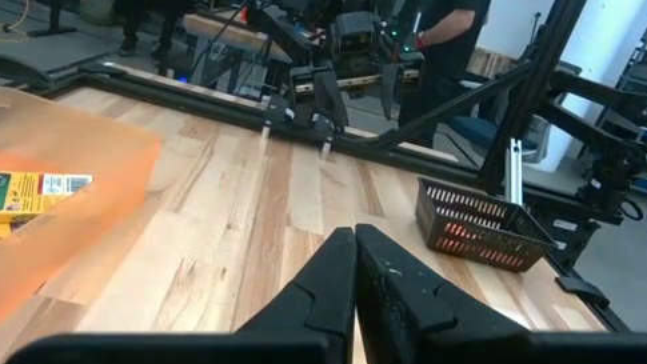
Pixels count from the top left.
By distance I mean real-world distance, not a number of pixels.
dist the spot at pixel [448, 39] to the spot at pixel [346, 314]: 1920 millimeters.
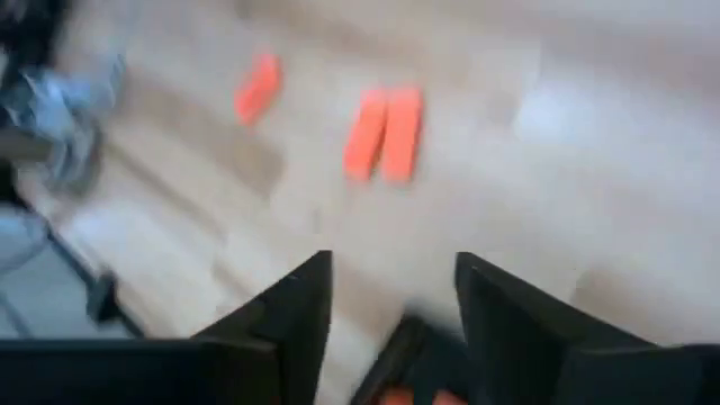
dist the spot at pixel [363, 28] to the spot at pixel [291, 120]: 92 millimeters.
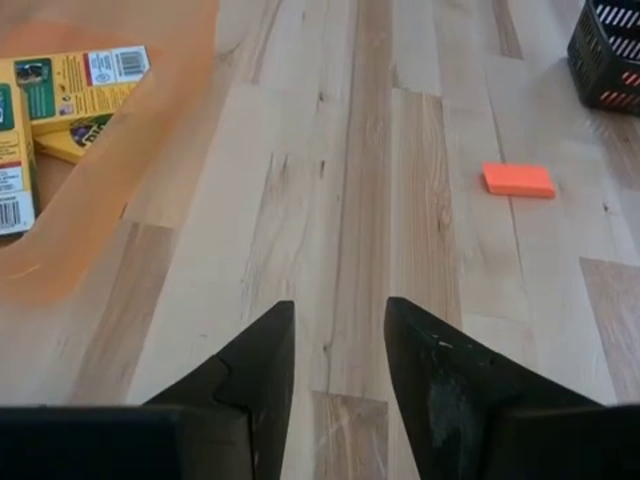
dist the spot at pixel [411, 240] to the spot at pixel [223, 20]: 272 millimeters.
